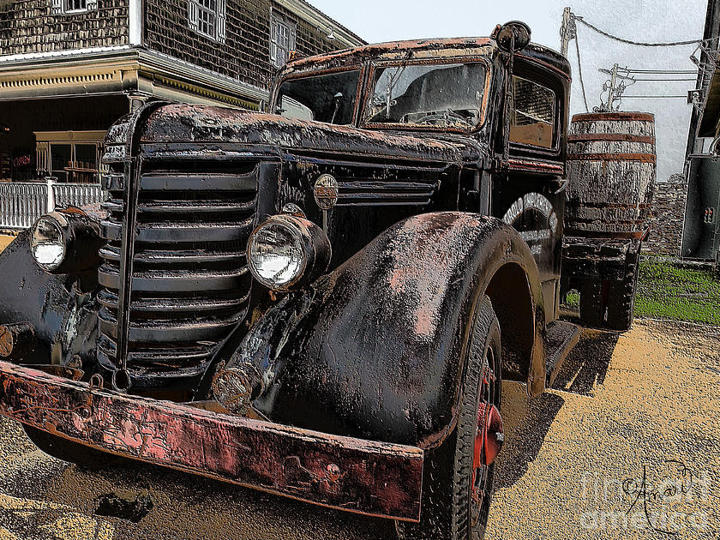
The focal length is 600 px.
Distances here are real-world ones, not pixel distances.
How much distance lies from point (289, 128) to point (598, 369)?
3571mm

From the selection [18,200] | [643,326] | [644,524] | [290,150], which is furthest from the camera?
[18,200]

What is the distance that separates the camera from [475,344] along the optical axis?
2027mm

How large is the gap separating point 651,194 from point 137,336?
14.2 ft

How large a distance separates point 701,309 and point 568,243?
352 centimetres

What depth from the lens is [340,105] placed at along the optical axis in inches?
137

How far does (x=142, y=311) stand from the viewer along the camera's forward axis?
197 cm

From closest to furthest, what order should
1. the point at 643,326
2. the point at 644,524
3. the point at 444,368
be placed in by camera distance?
the point at 444,368
the point at 644,524
the point at 643,326

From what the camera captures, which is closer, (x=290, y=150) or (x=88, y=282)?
(x=290, y=150)

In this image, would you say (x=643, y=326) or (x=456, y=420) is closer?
(x=456, y=420)

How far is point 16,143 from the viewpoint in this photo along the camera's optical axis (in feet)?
54.6

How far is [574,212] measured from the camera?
4694 mm

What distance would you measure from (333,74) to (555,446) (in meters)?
2.45

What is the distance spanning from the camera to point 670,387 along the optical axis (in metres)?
4.22

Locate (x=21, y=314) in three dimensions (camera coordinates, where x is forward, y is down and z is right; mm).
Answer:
(2439, 182, -1394)

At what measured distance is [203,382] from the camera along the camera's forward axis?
200 centimetres

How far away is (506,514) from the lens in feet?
8.21

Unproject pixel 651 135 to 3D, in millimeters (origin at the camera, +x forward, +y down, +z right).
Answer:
(4748, -1062, 2302)

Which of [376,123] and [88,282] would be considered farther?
[376,123]

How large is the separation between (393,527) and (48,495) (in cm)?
147

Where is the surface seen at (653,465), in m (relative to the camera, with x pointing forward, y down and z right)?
(2.97, 0.97, 1.45)

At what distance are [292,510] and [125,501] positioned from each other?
71 cm

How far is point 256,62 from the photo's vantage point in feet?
50.7
